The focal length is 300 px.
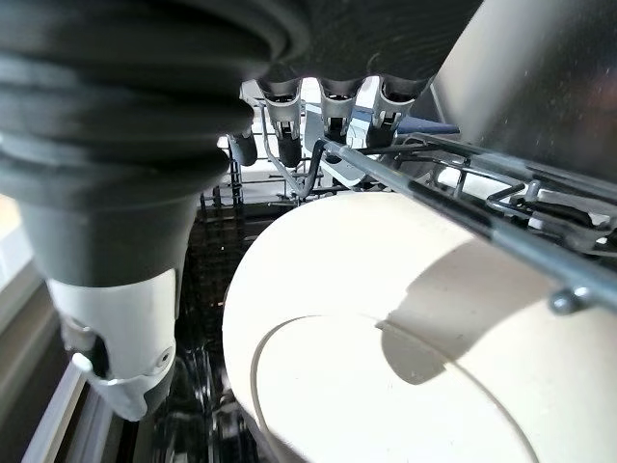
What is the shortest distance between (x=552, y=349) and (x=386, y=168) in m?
0.07

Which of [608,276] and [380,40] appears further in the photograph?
[380,40]

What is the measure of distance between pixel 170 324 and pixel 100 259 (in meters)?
0.03

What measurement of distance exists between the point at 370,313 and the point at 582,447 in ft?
0.21

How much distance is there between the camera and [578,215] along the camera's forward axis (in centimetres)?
12.9

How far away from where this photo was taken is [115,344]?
0.243ft

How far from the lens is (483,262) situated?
0.281ft

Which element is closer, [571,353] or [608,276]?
[608,276]

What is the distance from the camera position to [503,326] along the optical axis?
85 millimetres

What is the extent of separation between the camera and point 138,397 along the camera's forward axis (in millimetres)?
87

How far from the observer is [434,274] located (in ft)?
0.31

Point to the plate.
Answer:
(385, 338)

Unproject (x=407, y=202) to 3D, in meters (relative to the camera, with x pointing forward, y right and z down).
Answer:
(0.098, 0.037, -0.014)

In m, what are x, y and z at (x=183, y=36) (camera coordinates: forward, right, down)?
(0.046, -0.016, -0.031)

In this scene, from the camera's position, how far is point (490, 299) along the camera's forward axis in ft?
0.28

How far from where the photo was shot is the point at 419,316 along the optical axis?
0.10m

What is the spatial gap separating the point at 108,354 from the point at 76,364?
0.01 meters
